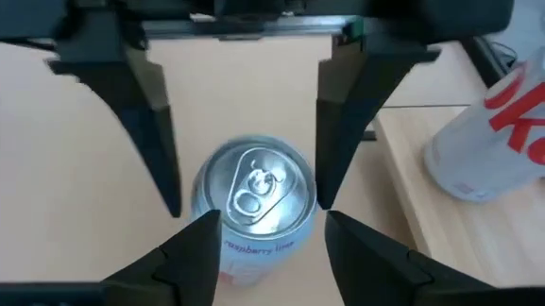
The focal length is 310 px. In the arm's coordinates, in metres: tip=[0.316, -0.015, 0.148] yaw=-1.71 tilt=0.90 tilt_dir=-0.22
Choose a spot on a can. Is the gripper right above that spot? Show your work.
Can: at (257, 200)
Spot straight below the gripper: (263, 251)
Offset right in the picture ~ -0.004 m
Offset up in the picture ~ 0.021 m
Picture right, in the arm's axes = (cos(yaw), sin(yaw)) = (cos(-1.71), sin(-1.71)) = (-0.139, -0.990)
Picture up, in the arm's axes = (-sin(yaw), cos(yaw)) = (0.990, -0.139)
Move = offset right * picture right + offset up * picture up = -0.004 * (-0.139, -0.990) + 0.021 * (0.990, -0.139) = (0.021, 0.001) m
Goal = tip + move = (0.316, -0.015) + (0.021, 0.001) = (0.337, -0.014) m
Distance to move = sqrt(0.021**2 + 0.001**2) = 0.021 m
Lined up (within 0.02 m)? 0.021 >= 0.02, so no
